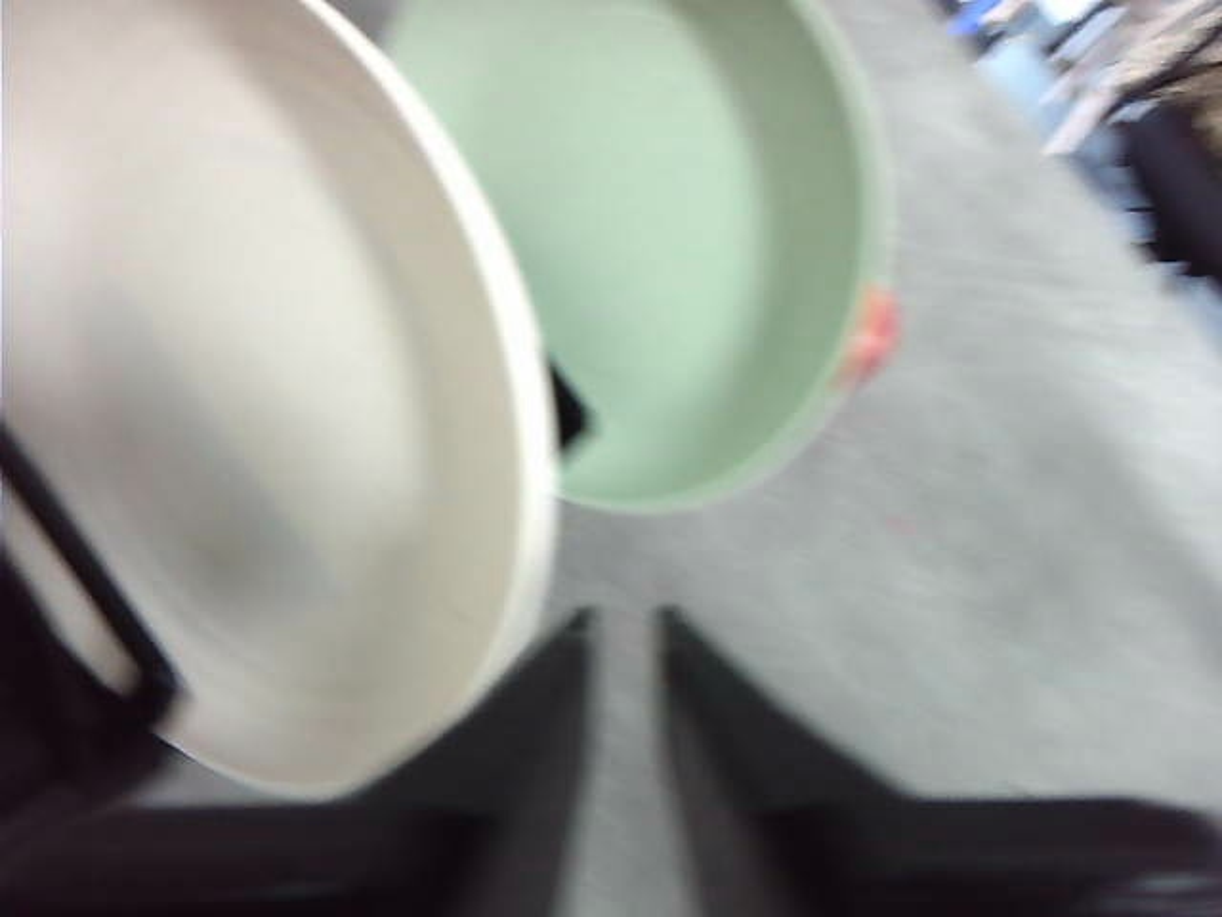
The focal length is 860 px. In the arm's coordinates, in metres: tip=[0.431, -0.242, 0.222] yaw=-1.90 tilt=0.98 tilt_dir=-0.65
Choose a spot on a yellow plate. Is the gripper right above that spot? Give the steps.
Yellow plate: at (247, 402)
Where the gripper would land: (358, 850)
Error right in the picture ≈ -0.061 m
Error up in the picture ≈ 0.090 m
Picture right, in the arm's axes = (cos(yaw), sin(yaw)) = (cos(-1.90), sin(-1.90)) = (-0.323, -0.946)
Picture up, in the arm's axes = (-sin(yaw), cos(yaw)) = (0.946, -0.323)
Move = error right × picture right + error up × picture up = -0.061 × (-0.323, -0.946) + 0.090 × (0.946, -0.323) = (0.105, 0.029) m
Target = tip + move = (0.431, -0.242) + (0.105, 0.029) = (0.536, -0.213) m
Distance to move = √(0.105² + 0.029²) = 0.109 m
Lined up (within 0.02 m)? 0.109 ≥ 0.02, so no
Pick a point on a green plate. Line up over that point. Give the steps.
Green plate: at (669, 247)
Where the gripper would land: (358, 850)
Error right in the picture ≈ 0.054 m
Error up in the picture ≈ 0.180 m
Picture right, in the arm's axes = (cos(yaw), sin(yaw)) = (cos(-1.90), sin(-1.90)) = (-0.323, -0.946)
Picture up, in the arm's axes = (-sin(yaw), cos(yaw)) = (0.946, -0.323)
Move = error right × picture right + error up × picture up = 0.054 × (-0.323, -0.946) + 0.180 × (0.946, -0.323) = (0.153, -0.109) m
Target = tip + move = (0.431, -0.242) + (0.153, -0.109) = (0.584, -0.351) m
Distance to move = √(0.153² + (-0.109)²) = 0.188 m
Lined up to begin with (within 0.02 m)? 0.188 ≥ 0.02, so no
